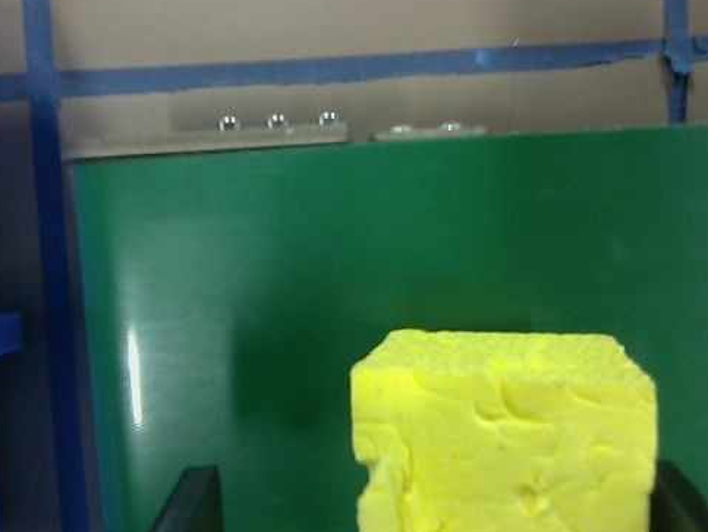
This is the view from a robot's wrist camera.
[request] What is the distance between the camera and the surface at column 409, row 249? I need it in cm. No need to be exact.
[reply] 19 cm
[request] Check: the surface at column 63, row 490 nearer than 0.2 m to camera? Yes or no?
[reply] No
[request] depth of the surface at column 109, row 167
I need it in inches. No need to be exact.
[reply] 7 in
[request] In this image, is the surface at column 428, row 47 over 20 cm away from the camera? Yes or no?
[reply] Yes
